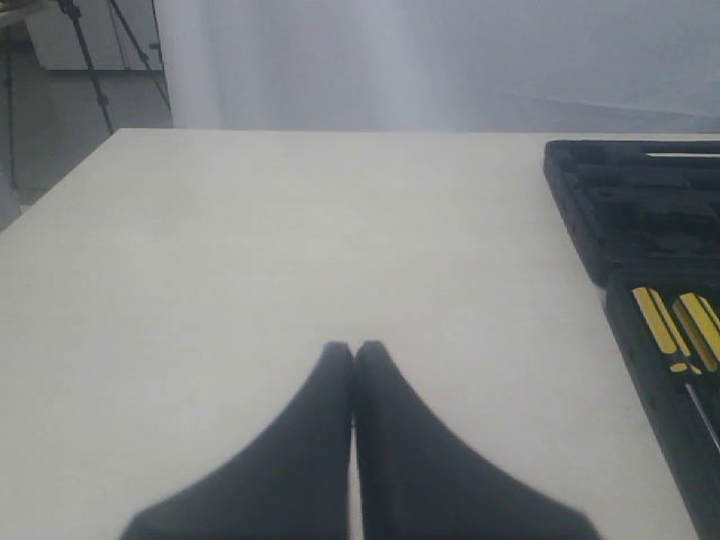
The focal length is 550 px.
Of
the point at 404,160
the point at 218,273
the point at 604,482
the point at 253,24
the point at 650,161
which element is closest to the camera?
the point at 604,482

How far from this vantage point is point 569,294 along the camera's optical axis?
40.6cm

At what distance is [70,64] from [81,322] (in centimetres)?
345.0

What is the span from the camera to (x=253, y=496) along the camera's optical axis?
0.200 feet

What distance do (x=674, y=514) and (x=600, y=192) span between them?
276mm

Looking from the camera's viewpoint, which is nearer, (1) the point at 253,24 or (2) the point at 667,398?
(2) the point at 667,398

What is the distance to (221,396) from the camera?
34.0 centimetres

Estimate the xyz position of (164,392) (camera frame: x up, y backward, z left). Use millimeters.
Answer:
(-91, -345, 119)

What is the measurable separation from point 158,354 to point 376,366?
0.308 metres

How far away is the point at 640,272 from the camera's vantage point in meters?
0.374

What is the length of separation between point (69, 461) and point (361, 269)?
9.16 inches

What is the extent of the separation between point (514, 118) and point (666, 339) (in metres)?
0.589

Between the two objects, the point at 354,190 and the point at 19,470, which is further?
the point at 354,190

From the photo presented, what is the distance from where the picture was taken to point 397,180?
0.568m

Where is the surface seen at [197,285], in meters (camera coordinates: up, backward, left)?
(-0.031, -0.433, 0.125)

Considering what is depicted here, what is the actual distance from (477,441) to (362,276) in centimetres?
16.6

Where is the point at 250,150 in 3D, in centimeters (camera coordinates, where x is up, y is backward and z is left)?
(11.0, -64.0, 12.4)

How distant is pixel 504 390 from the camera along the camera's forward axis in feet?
1.095

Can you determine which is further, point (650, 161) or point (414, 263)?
point (650, 161)

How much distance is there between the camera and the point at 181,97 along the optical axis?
81.8 cm

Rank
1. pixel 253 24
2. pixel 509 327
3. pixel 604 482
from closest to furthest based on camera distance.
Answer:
1. pixel 604 482
2. pixel 509 327
3. pixel 253 24

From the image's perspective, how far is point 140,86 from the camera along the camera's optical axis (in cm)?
311.9

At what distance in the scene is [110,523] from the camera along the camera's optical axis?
27.8 centimetres
